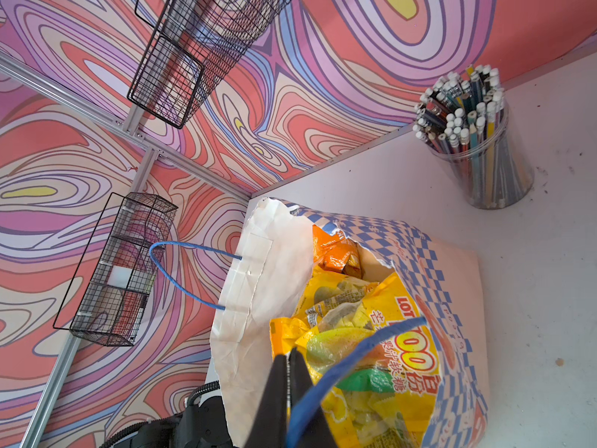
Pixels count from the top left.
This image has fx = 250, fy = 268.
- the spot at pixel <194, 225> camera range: 88.4 cm
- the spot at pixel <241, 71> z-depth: 54.3 cm
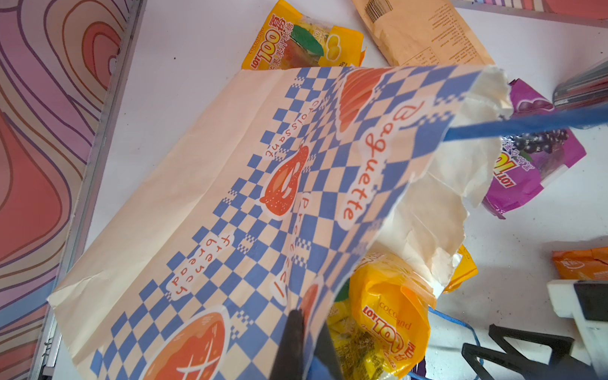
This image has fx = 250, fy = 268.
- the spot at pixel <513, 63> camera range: 44.5 cm
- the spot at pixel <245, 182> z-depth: 21.7 cm
